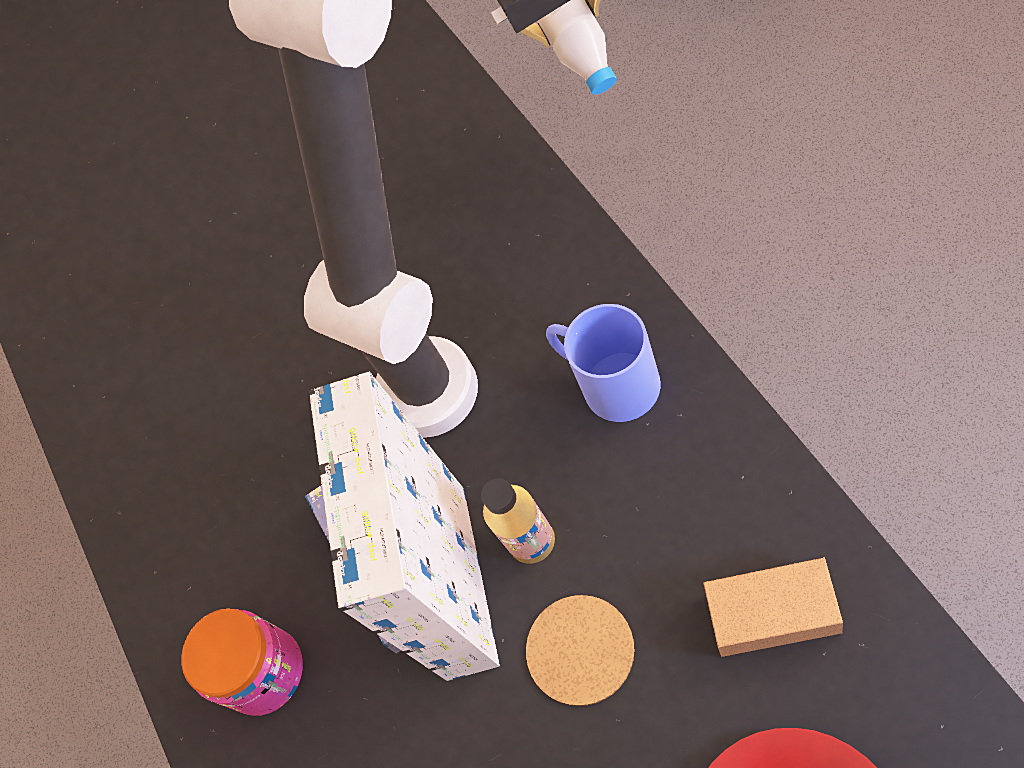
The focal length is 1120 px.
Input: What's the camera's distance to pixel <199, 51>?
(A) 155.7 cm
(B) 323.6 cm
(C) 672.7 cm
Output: (A) 155.7 cm
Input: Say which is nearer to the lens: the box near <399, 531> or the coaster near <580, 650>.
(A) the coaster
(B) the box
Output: (B) the box
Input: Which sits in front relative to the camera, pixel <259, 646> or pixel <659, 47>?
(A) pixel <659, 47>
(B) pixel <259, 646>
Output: (B) pixel <259, 646>
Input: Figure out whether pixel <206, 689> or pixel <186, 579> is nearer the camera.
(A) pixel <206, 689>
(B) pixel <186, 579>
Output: (A) pixel <206, 689>
